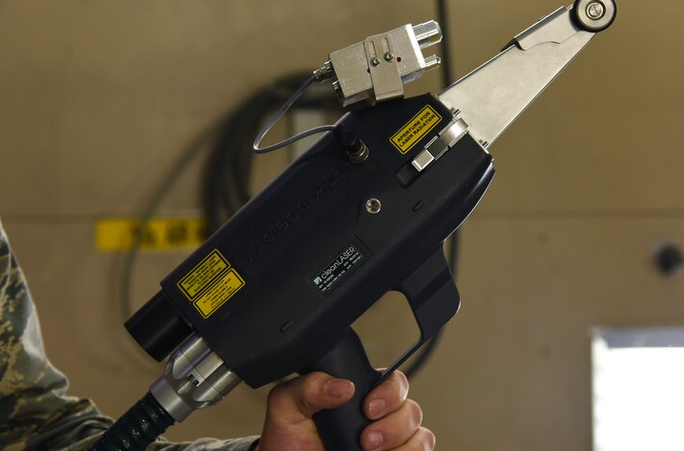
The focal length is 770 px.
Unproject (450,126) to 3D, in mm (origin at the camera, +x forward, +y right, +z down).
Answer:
(695, 98, -90)

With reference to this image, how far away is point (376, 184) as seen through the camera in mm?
692

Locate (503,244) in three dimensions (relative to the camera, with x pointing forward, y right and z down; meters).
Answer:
(1.75, 0.37, 0.04)

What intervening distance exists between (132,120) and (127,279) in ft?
1.13

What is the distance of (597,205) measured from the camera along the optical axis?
5.76ft

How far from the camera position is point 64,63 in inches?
64.6

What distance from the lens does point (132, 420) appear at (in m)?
0.68

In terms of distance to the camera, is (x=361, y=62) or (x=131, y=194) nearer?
(x=361, y=62)

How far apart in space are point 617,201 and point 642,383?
0.43m

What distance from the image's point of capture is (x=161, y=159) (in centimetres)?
168

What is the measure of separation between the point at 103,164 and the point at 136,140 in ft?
0.29

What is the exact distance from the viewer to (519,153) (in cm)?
174

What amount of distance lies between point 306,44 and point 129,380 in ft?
2.74

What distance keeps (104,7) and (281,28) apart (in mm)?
381

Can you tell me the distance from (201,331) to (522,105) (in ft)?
1.16

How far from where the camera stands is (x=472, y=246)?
1744 mm

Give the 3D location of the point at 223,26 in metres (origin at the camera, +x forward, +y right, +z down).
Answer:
(1.69, -0.26, -0.44)

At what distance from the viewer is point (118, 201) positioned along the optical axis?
167 cm

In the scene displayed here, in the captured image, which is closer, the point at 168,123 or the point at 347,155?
the point at 347,155

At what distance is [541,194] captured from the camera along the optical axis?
1.75 m

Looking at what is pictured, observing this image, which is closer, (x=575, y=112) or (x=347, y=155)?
(x=347, y=155)
